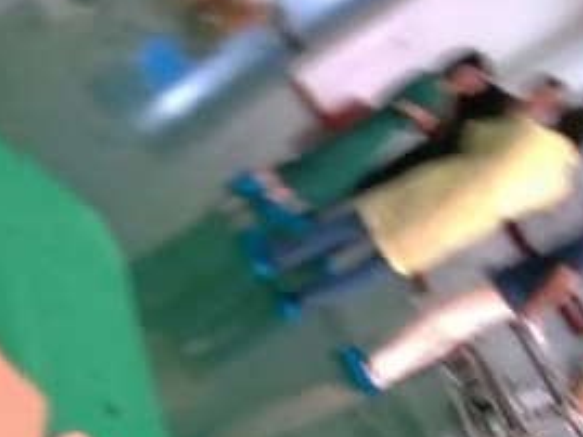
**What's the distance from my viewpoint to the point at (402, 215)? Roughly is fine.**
372 centimeters

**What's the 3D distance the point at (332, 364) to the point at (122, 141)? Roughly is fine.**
144 centimeters

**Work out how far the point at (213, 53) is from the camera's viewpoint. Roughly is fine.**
562 centimeters

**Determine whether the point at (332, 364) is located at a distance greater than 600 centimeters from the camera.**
nope

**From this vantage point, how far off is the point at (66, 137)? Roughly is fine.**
311 centimeters

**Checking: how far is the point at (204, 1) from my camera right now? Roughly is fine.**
572 centimeters

